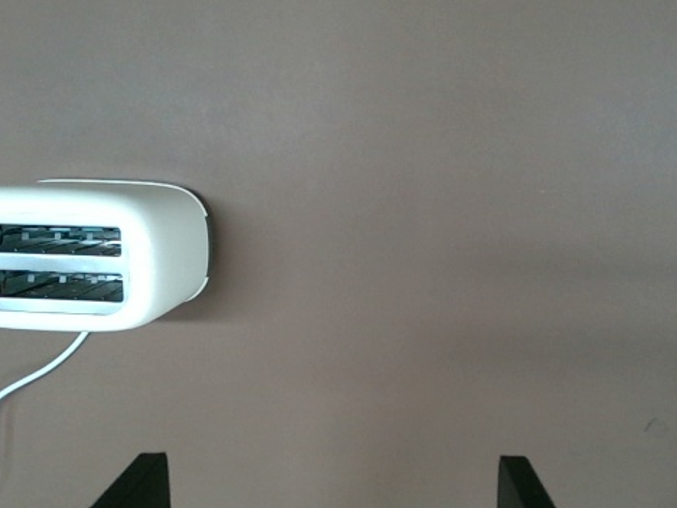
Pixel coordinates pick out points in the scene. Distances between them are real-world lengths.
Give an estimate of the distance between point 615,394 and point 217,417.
483 mm

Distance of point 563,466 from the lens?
661 mm

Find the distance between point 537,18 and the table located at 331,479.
585 mm

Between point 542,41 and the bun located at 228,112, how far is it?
I don't see a bun.

